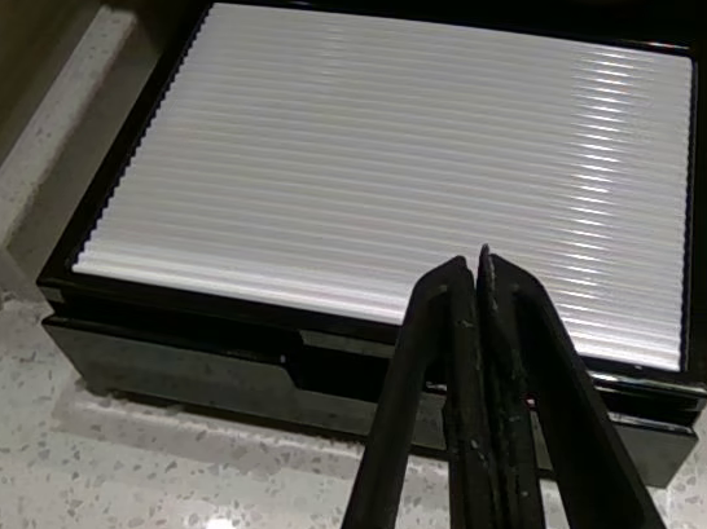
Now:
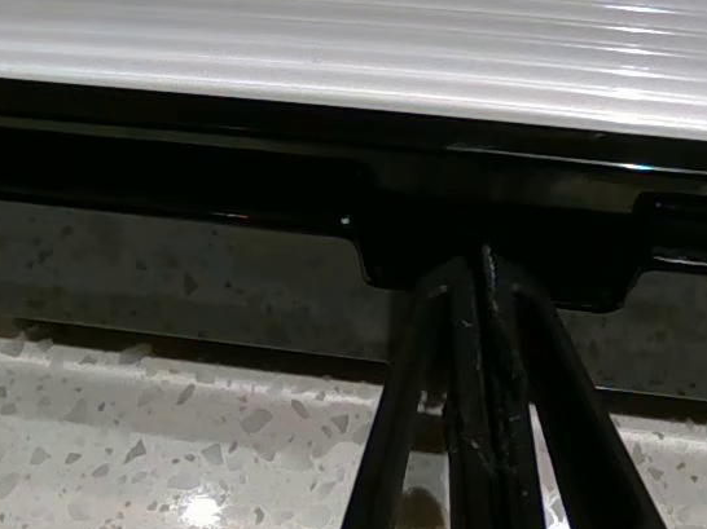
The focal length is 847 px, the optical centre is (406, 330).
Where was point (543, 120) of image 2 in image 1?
[375, 317]
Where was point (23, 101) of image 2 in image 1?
[130, 292]
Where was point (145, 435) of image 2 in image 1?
[177, 457]
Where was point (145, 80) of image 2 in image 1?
[189, 284]
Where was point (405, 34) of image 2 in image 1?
[318, 265]
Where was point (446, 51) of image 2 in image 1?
[336, 276]
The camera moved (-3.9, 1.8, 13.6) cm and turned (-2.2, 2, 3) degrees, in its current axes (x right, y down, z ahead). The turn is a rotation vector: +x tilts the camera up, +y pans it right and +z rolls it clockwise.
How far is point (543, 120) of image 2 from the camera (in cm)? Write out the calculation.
Same point in image 1: (375, 317)
Lens distortion: small
Without the rotation = (375, 317) rotated by (2.2, -2, -3) degrees = (344, 287)
Parallax in x = 344 - 543 = -199 px
Pixels from centre = 344 - 406 = -62 px
Depth = (focal length * move right - pixels from centre * move ahead) / parallax = (847 * (-3.9) - (-62) * 13.6) / (-199) = (-3303.3 - (-843.2)) / (-199) = -2460.1 / (-199) = 12.4 cm
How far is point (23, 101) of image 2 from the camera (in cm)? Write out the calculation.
Same point in image 1: (130, 292)
Lens distortion: small
Without the rotation = (130, 292) rotated by (2.2, -2, -3) degrees = (94, 274)
Parallax in y = 274 - 101 = 173 px
Pixels from centre = 274 - 330 = -56 px
Depth = (focal length * move down - pixels from centre * move ahead) / parallax = (847 * 1.8 - (-56) * 13.6) / 173 = (1524.6 - (-761.6)) / 173 = 2286.2 / 173 = 13.2 cm
